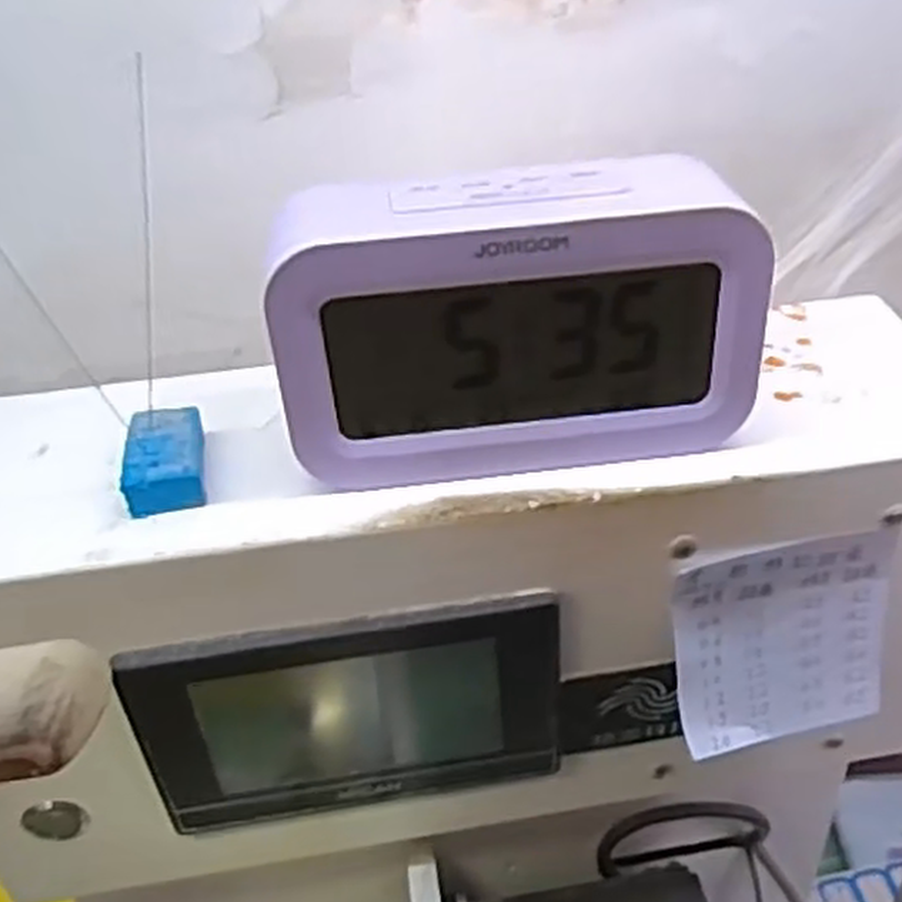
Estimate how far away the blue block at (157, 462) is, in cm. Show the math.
Endpoints: (160, 408), (160, 515)
Actual size: about 3.2 cm
Size in the image = 515 - 408 = 107 px
Focal length: about 1020 px
Distance = focal length * actual size / size in the image = 1020 * 3.2 / 107 = 30.5 cm
